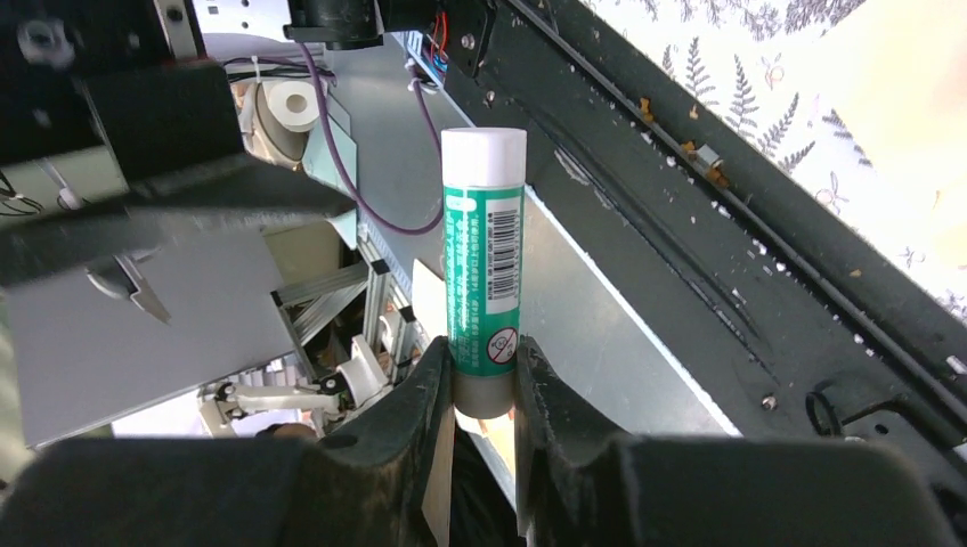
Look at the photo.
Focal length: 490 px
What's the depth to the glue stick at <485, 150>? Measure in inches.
The glue stick at <485, 150> sits about 4.2in away.
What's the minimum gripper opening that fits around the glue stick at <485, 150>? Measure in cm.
Probably around 1.8cm.
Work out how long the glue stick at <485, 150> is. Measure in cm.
About 7.4cm, I think.
